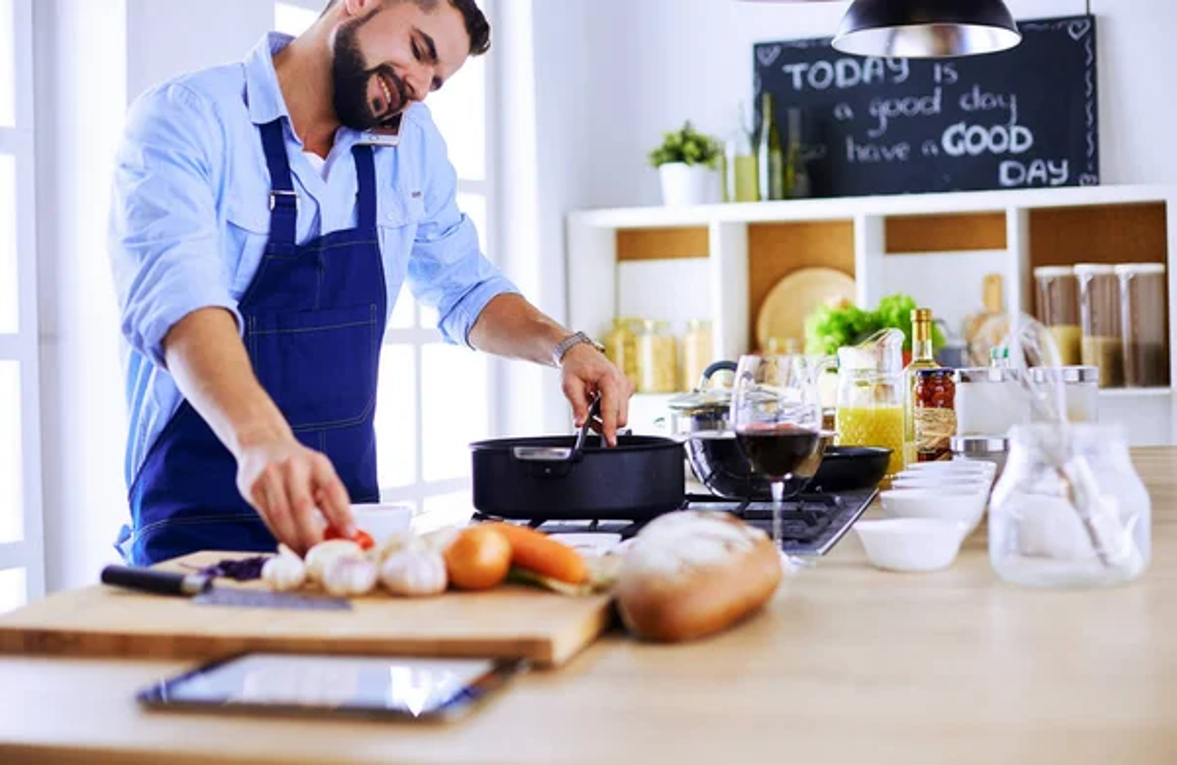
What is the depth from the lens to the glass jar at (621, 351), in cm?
498.4
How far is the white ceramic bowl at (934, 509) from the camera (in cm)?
165.6
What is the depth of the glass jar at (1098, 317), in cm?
448.4
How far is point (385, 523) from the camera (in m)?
1.55
